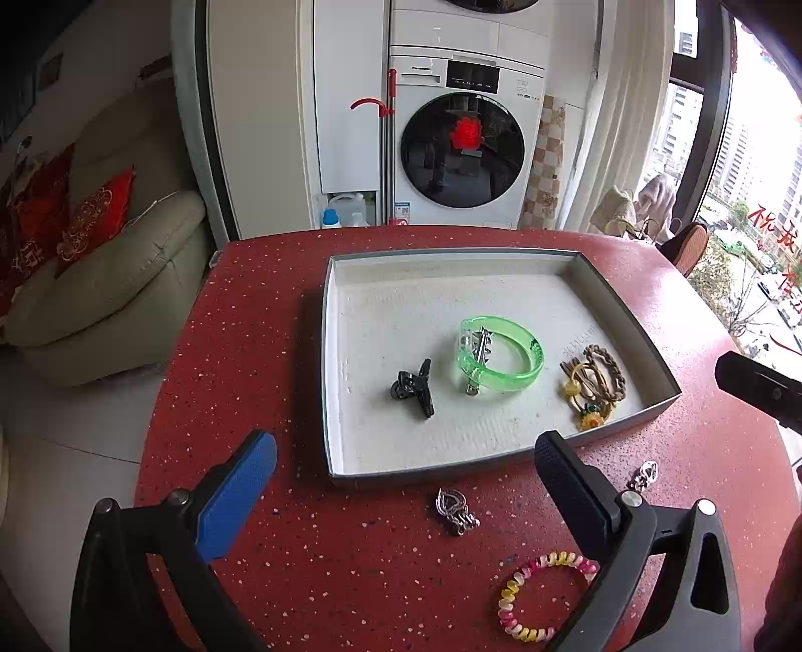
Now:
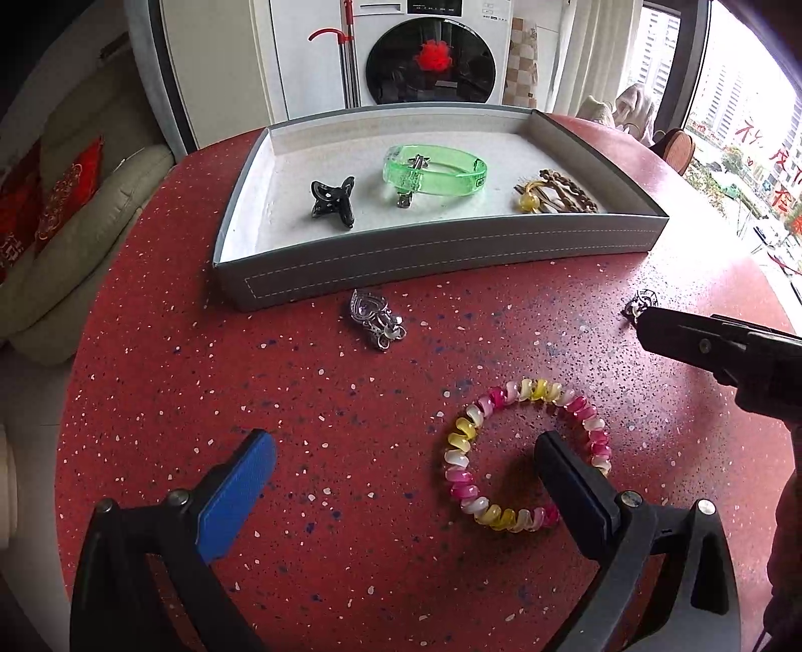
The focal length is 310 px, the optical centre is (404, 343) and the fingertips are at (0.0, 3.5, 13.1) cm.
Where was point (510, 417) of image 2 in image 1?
[542, 578]
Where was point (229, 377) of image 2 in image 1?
[335, 547]
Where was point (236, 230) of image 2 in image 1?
[331, 419]
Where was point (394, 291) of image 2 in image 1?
[467, 484]
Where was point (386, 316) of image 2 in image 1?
[465, 512]
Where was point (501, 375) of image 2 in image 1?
[537, 549]
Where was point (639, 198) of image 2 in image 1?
[661, 371]
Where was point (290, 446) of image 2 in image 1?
[394, 599]
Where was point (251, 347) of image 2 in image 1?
[353, 524]
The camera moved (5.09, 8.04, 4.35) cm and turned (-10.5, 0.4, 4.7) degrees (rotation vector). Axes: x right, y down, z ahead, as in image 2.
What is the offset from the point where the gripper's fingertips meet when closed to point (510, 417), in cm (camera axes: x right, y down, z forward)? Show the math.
In image 1: (542, 578)
Lens distortion: too large to triangulate
Depth by eye ≈ 12.1 cm
Right of the camera ≈ 4.4 cm
Down from the camera ≈ 3.1 cm
From the fingertips = (right, down, depth) − fingertips = (4.4, 3.1, 12.1) − (0.0, 3.5, 13.1) = (4.4, -0.4, -1.0) cm
Between the fingers? maybe
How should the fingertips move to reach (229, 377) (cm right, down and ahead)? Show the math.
In image 1: (335, 547)
Lens distortion: too large to triangulate
Depth by eye ≈ 13.3 cm
Right of the camera ≈ -8.5 cm
Down from the camera ≈ 1.7 cm
From the fingertips = (right, down, depth) − fingertips = (-8.5, 1.7, 13.3) − (0.0, 3.5, 13.1) = (-8.5, -1.8, 0.2) cm
Between the fingers? no
